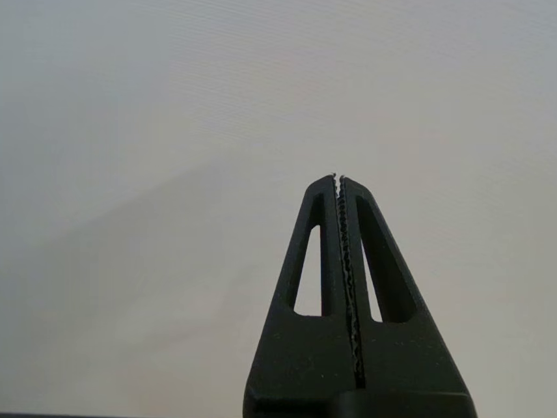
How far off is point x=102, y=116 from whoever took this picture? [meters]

Maybe 0.203 meters.

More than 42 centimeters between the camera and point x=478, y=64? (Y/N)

N

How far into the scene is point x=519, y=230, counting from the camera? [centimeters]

26.3 centimeters, roughly.

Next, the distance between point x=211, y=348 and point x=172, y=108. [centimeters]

Around 17.1 centimeters, point to point.

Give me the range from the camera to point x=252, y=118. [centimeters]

Approximately 25.0 centimeters.

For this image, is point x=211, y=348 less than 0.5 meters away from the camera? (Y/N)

Y

